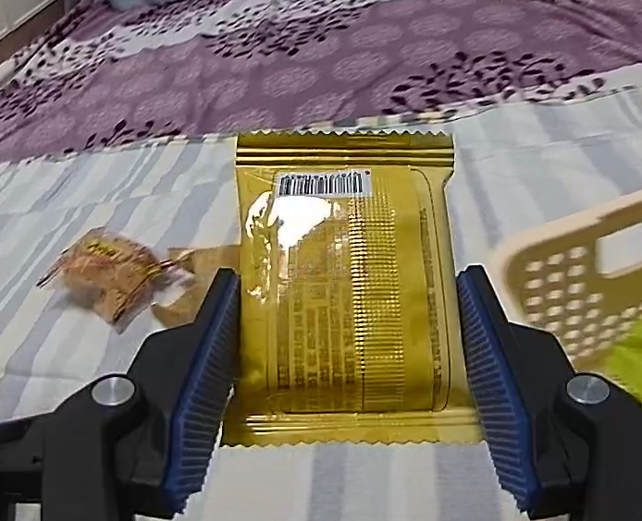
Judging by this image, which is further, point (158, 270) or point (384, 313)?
point (158, 270)

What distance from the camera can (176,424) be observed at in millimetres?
77

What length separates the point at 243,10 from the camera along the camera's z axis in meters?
1.23

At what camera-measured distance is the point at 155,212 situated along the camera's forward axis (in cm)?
55.3

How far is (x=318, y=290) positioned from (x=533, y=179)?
0.40 m

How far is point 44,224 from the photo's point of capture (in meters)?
0.59

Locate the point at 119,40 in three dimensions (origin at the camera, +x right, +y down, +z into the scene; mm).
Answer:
(-501, -517, 1256)

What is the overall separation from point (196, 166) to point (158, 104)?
0.28 metres

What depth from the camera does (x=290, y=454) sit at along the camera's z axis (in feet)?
0.99

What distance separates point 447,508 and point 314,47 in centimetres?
88.4

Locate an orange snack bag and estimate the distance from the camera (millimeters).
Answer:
(102, 266), 417 millimeters

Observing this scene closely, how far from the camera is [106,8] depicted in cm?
150.6

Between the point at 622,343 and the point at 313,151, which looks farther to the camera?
the point at 622,343

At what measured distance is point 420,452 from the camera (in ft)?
0.94

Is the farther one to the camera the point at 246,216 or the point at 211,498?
the point at 211,498

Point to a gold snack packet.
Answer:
[342, 276]

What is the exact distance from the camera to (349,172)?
0.421 ft

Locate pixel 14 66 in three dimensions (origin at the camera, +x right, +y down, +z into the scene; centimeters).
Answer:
(-77.2, -43.9, 120.8)

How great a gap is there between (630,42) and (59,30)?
4.583ft
